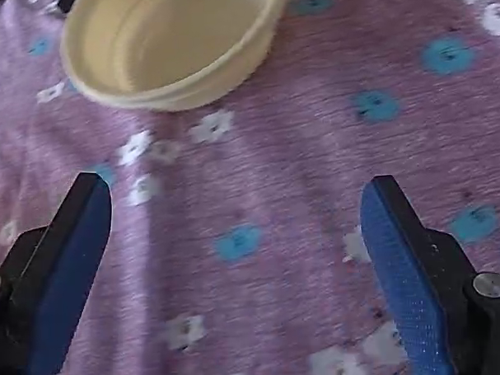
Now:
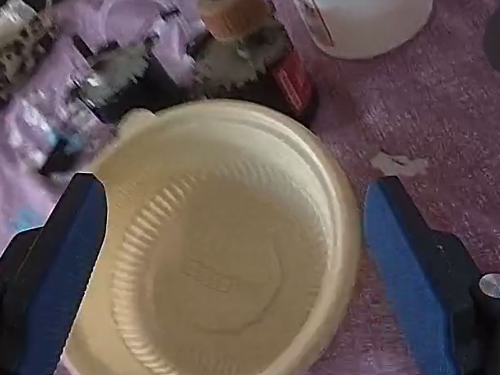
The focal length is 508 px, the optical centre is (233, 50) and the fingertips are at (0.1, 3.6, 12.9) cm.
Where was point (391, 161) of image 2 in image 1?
out of view
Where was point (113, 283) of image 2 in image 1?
[113, 44]
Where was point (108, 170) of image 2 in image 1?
out of view
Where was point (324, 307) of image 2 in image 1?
[260, 20]
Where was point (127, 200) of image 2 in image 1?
out of view
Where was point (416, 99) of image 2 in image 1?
out of view
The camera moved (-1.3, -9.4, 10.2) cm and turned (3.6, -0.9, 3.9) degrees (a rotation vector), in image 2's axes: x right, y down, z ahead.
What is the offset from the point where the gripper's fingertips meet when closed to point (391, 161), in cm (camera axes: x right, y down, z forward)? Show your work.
In image 1: out of view, so can't triangulate
Depth ≈ 23.8 cm
Right of the camera ≈ 7.8 cm
Down from the camera ≈ 5.5 cm
From the fingertips = (right, down, depth) - fingertips = (7.8, 5.5, 23.8) - (0.1, 3.6, 12.9) = (7.7, 1.9, 10.9) cm
Between the fingers? no
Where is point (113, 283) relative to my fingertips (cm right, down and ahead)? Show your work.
In image 1: (113, 44)
Lens distortion: too large to triangulate
Depth ≈ 23.2 cm
Right of the camera ≈ -6.1 cm
Down from the camera ≈ 11.7 cm
From the fingertips = (right, down, depth) - fingertips = (-6.1, 11.7, 23.2) - (0.1, 3.6, 12.9) = (-6.2, 8.1, 10.3) cm
Between the fingers? no
